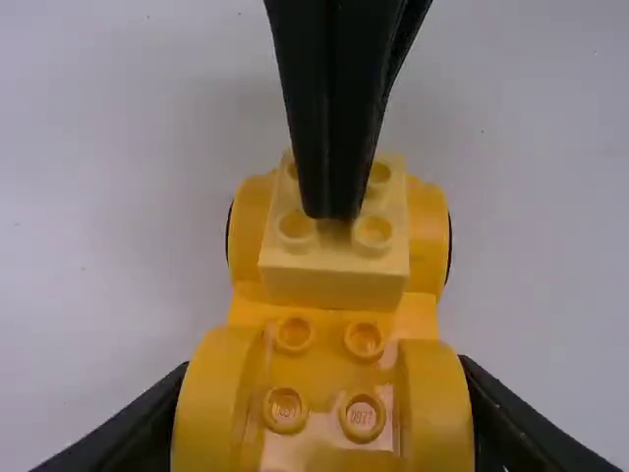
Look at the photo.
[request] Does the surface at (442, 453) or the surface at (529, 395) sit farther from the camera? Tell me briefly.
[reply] Farther: the surface at (529, 395)
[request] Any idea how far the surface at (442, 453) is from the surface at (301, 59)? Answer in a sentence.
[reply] My estimate is 70 millimeters.
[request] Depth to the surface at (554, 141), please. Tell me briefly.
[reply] About 157 millimeters.
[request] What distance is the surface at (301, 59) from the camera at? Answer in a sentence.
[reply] It's roughly 60 millimeters from the lens.
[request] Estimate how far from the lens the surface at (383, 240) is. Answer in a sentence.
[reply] It's about 82 millimeters away.
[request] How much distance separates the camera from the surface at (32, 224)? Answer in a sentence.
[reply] It's roughly 138 millimeters from the lens.
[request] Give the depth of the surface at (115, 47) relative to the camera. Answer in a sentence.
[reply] I'd estimate 204 millimeters.
